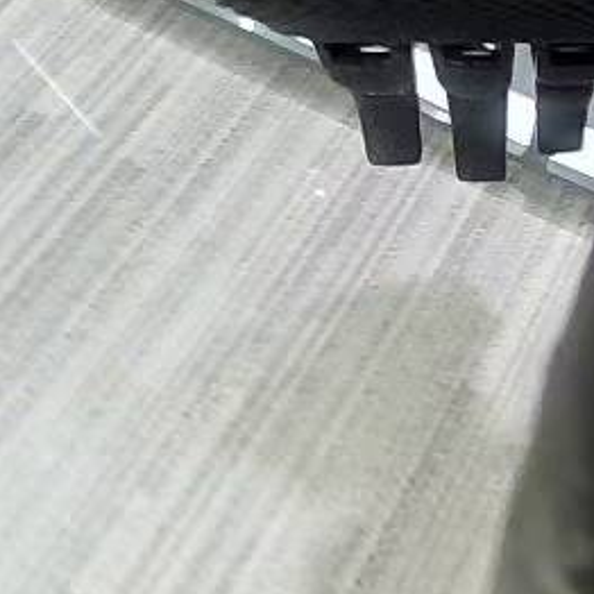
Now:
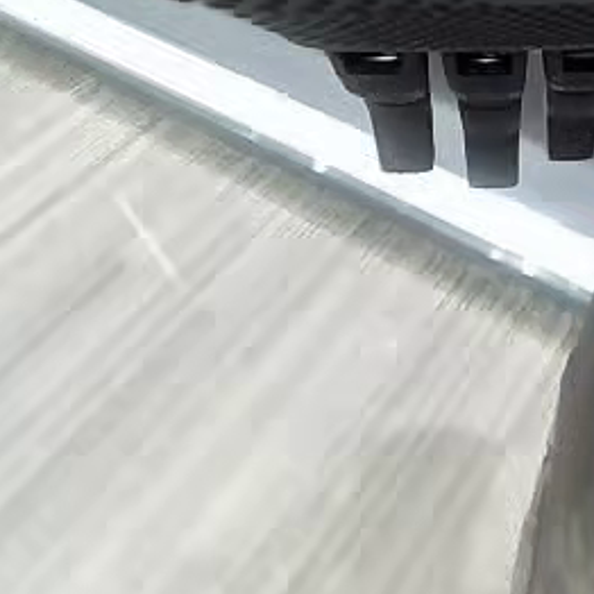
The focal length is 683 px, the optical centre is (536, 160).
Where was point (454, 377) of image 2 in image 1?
[387, 218]
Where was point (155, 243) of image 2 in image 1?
[66, 94]
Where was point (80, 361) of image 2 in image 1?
[9, 216]
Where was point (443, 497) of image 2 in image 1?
[380, 326]
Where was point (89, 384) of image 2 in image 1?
[22, 237]
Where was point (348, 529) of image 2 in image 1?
[292, 357]
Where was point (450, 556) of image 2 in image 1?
[388, 376]
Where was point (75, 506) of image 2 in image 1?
[28, 350]
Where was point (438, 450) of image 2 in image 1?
[374, 285]
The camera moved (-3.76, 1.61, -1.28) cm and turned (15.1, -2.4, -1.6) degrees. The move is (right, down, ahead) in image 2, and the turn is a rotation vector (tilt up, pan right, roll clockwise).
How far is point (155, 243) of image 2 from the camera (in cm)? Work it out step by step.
Same point in image 1: (66, 94)
Lens distortion: small
With the camera's turn undone = (66, 94) rotated by (-15.1, 2.4, 1.6) degrees = (104, 262)
Parallax in x = 104 - 155 = -51 px
Pixels from centre = 104 - 536 = -432 px
Depth = (focal length * move right - pixels from centre * move ahead) / parallax = (683 * (-3.76) - (-432) * (-1.28)) / (-51) = (-2568.08 - 552.96) / (-51) = -3121.04 / (-51) = 61.2 cm
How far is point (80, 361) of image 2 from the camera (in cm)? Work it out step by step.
Same point in image 1: (9, 216)
Lens distortion: small
With the camera's turn undone = (9, 216) rotated by (-15.1, 2.4, 1.6) degrees = (22, 386)
Parallax in x = 22 - 80 = -58 px
Pixels from centre = 22 - 536 = -514 px
Depth = (focal length * move right - pixels from centre * move ahead) / parallax = (683 * (-3.76) - (-514) * (-1.28)) / (-58) = (-2568.08 - 657.92) / (-58) = -3226 / (-58) = 55.6 cm
